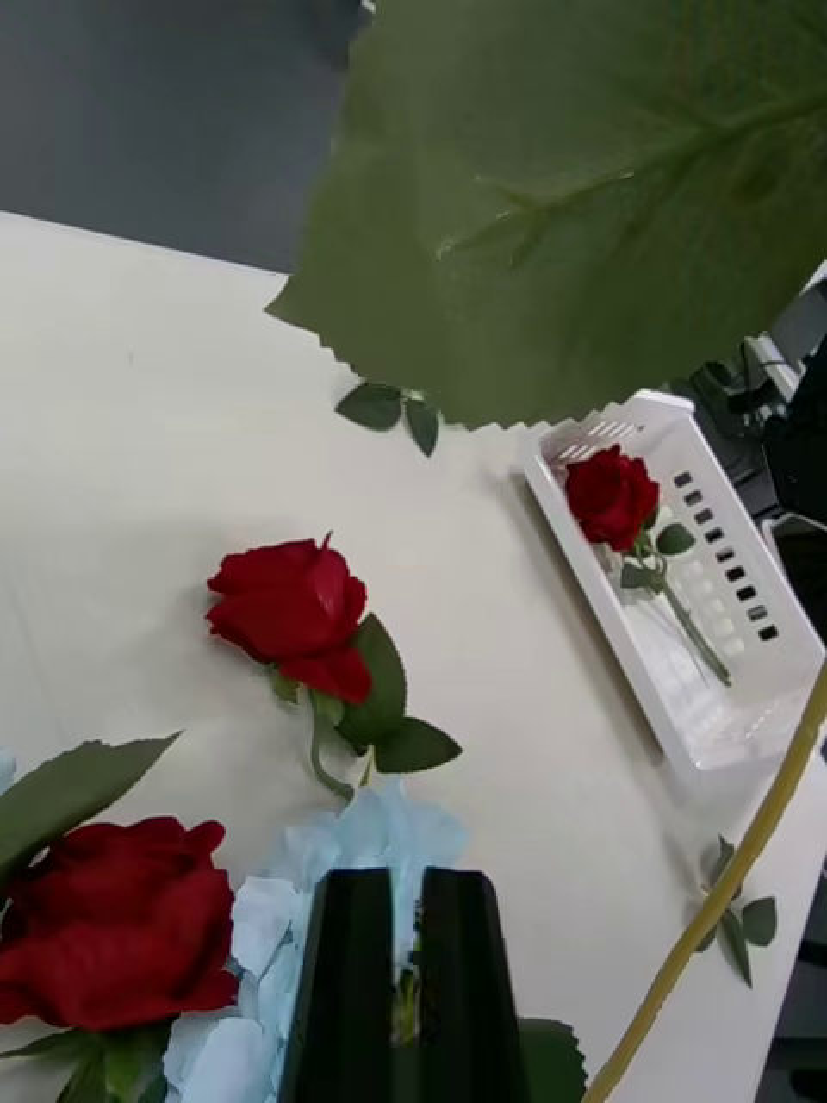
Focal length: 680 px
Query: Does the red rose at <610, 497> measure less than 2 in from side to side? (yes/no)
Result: no
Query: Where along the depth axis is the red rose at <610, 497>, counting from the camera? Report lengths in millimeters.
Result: 610
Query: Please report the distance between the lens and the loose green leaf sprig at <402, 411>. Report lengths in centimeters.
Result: 58.5
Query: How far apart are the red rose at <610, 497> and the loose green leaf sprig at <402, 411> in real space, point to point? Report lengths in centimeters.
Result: 20.3
